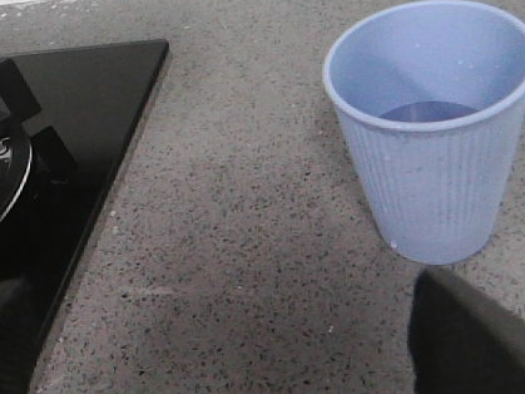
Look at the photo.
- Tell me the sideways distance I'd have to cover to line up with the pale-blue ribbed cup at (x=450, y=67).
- 0.105 meters right.
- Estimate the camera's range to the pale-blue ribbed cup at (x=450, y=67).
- 0.283 meters.
